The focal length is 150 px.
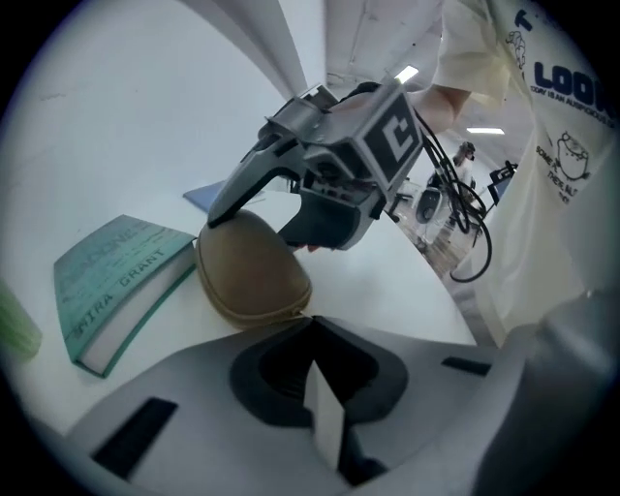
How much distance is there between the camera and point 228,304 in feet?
0.29

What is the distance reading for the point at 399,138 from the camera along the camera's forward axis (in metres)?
0.08

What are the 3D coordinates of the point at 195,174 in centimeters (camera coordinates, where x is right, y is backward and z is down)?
(-35.4, -35.2, -22.2)

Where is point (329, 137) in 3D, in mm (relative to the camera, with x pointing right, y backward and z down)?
(13, -83, -73)

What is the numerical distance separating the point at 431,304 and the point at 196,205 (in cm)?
47.4

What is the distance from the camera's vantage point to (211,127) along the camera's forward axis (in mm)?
345

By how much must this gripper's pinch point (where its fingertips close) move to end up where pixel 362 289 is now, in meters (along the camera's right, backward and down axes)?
(0.052, -0.050, -0.005)

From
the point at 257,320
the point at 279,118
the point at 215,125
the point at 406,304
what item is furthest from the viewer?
the point at 215,125

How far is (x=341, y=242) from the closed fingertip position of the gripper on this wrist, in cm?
6.6

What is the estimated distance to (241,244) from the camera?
0.335ft

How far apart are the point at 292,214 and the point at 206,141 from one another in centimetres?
40.5

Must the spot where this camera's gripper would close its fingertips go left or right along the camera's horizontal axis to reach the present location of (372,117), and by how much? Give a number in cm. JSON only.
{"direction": "right", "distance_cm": 3.0}

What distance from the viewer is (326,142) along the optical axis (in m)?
0.08

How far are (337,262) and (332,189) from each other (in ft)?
0.33

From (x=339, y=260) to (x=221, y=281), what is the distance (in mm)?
146

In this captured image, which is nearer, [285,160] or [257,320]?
[257,320]

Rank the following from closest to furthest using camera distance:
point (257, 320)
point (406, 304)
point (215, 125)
point (257, 320) → point (406, 304) → point (215, 125)

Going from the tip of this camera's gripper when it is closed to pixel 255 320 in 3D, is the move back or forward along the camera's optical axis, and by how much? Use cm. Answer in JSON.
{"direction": "back", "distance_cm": 2.6}

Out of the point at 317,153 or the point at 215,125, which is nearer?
the point at 317,153

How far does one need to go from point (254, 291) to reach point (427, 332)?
17.5 cm

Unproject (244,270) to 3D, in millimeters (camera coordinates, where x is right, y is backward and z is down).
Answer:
(-51, -107, 18)

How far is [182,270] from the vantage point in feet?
0.41

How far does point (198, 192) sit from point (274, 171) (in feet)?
1.20

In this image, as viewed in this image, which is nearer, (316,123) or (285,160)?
(316,123)

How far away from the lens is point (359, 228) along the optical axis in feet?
0.43

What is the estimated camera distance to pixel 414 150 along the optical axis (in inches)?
3.80

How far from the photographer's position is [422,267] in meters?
0.21
